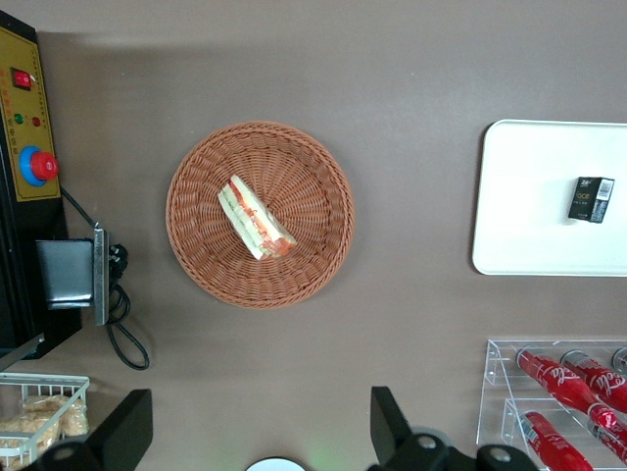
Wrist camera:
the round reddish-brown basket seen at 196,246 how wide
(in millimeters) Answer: It's about 294 millimeters across.
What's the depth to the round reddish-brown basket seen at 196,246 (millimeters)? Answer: Roughly 624 millimeters.
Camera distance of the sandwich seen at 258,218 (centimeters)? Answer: About 54.9 centimeters.
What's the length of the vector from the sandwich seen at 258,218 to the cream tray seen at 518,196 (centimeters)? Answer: I'd say 45.3 centimeters.
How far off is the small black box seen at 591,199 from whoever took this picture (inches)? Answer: Close to 24.7 inches.
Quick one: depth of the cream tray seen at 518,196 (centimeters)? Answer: I'd say 65.9 centimeters.
